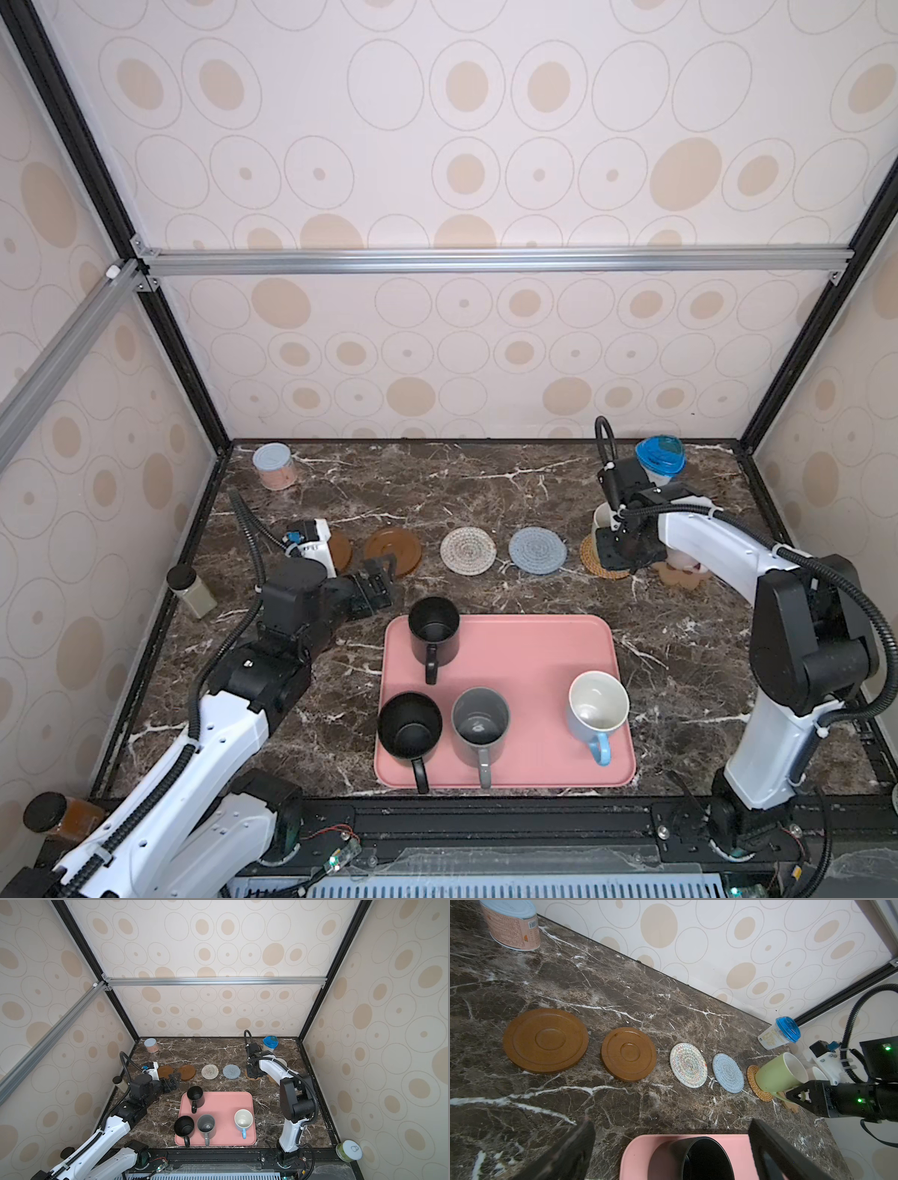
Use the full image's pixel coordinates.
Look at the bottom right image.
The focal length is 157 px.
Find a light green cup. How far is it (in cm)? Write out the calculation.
Pixel: (775, 1074)
Endpoints: (770, 1093), (795, 1057)
Span in pixels = sqrt((795 - 770)^2 + (1093 - 1057)^2) = 44 px
Physical span: about 11.5 cm
Depth = focal length * physical span / span in pixels = 157 * 11.5 / 44 = 41.0 cm
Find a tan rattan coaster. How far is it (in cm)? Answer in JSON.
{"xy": [755, 1088], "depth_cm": 45.4}
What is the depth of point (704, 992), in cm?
63.4
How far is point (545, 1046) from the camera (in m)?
0.245
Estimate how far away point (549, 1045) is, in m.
0.248
